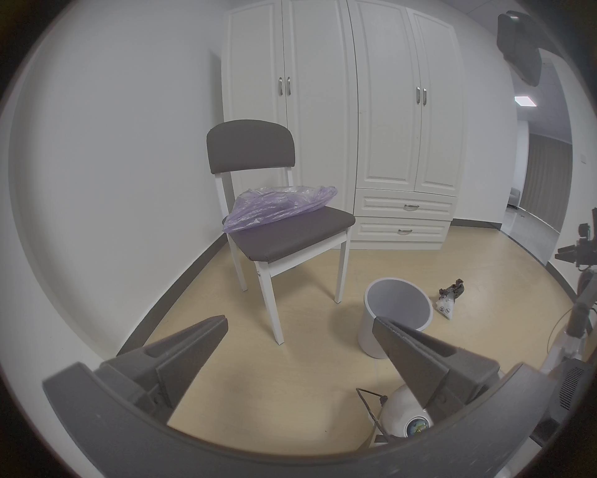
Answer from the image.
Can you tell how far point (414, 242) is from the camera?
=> 41.5 inches.
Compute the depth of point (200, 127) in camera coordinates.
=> 33.8 inches.
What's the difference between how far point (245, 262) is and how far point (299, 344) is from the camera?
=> 20.1 inches.
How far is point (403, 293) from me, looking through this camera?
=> 20.3 inches.
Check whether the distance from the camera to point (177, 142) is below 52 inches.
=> Yes.
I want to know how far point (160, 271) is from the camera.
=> 26.0 inches.
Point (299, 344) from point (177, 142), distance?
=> 47.6 inches.
